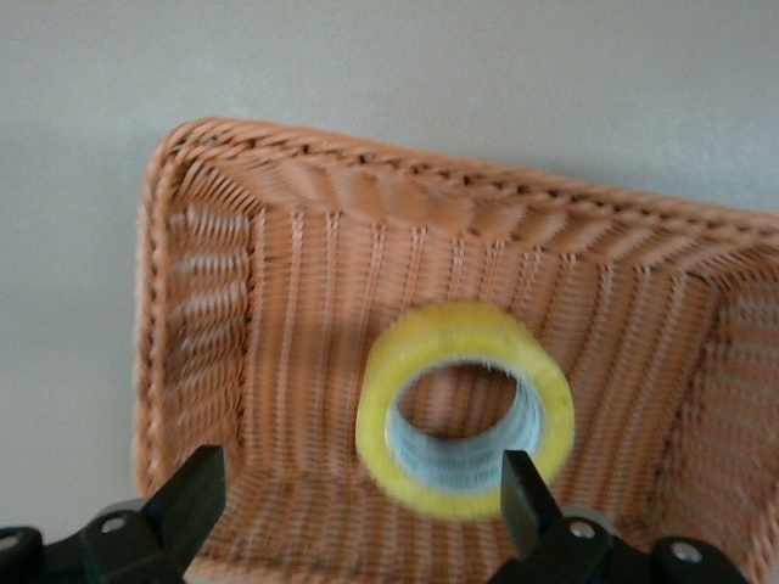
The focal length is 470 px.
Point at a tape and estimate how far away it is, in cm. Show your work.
Pixel: (469, 326)
Opposite edges: (464, 302), (464, 520)
Size in the image = 520 − 302 = 218 px
Real size ≈ 12.0 cm
Distance from the camera = focal length × real size ÷ size in the image = 470 × 12.0 ÷ 218 = 25.9 cm
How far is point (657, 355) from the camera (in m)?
0.28
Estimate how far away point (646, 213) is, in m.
0.21
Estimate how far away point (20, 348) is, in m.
0.29
